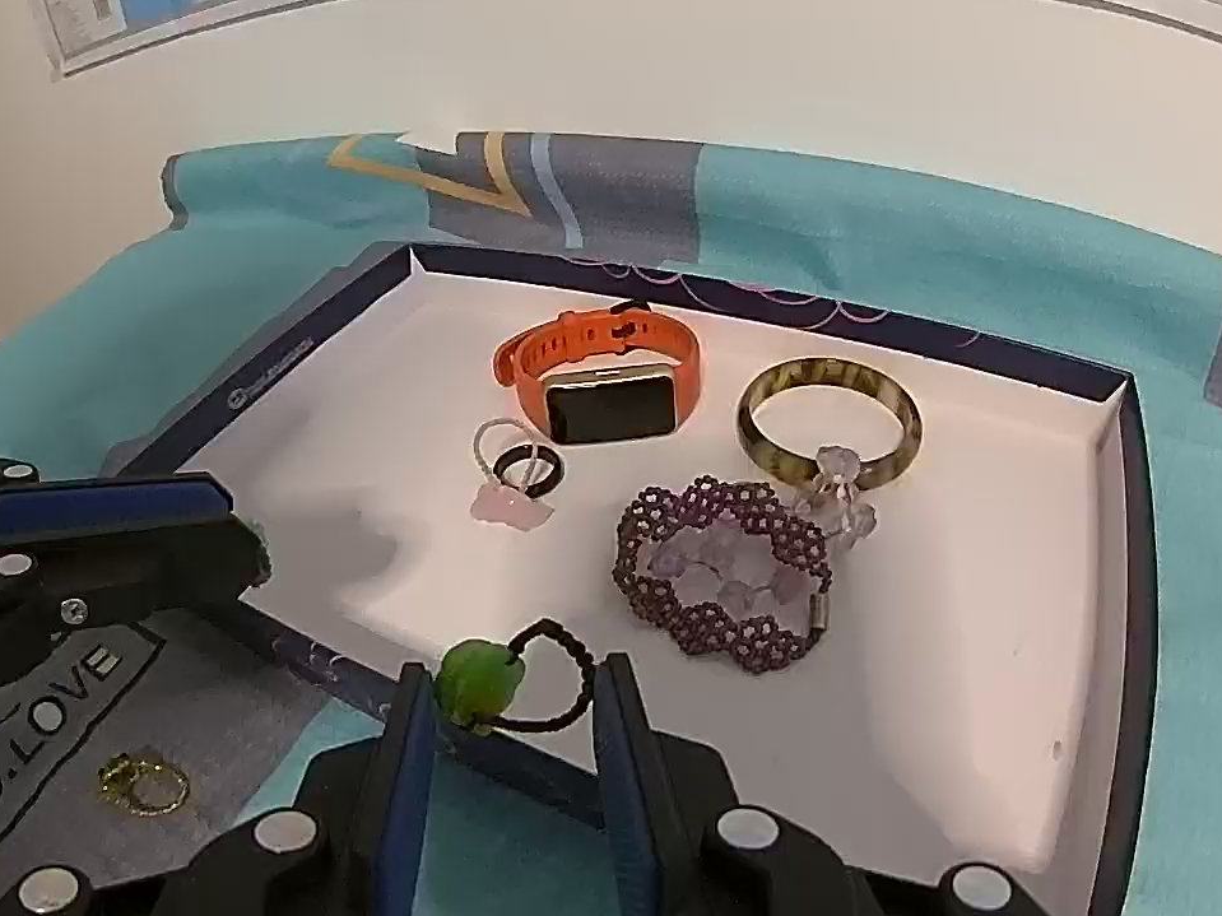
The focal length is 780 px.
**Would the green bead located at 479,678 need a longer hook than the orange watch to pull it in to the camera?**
no

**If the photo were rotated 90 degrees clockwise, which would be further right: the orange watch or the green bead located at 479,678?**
the orange watch

